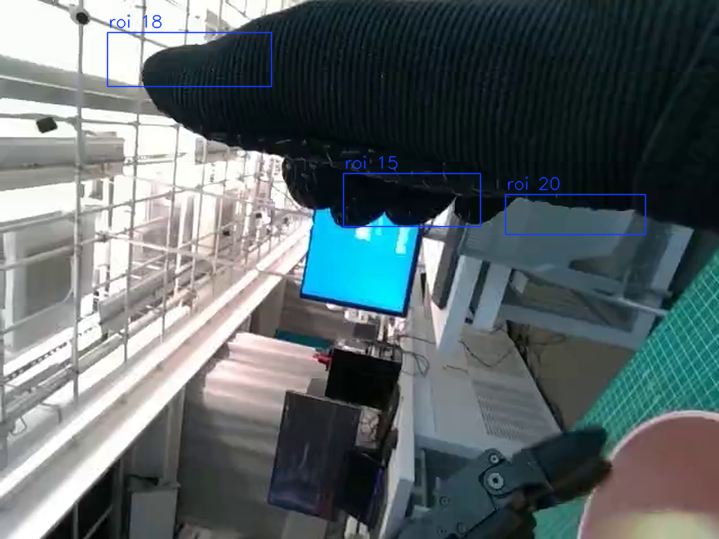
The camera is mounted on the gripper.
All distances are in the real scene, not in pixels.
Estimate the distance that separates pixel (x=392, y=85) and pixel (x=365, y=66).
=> 0.5 centimetres.
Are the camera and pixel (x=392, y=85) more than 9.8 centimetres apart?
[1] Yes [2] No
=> [2]
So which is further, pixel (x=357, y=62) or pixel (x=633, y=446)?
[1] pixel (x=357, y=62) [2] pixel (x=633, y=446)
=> [2]
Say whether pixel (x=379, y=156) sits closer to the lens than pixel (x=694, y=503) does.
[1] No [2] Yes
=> [2]
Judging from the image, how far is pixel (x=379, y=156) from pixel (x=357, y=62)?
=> 1.4 centimetres.
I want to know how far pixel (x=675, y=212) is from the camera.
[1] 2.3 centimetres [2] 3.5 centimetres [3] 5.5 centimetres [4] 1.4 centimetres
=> [3]
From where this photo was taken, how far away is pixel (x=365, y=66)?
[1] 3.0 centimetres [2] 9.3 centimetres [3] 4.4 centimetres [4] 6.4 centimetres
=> [4]
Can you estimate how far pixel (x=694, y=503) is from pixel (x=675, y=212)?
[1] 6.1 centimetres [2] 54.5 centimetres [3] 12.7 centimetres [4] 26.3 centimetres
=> [4]
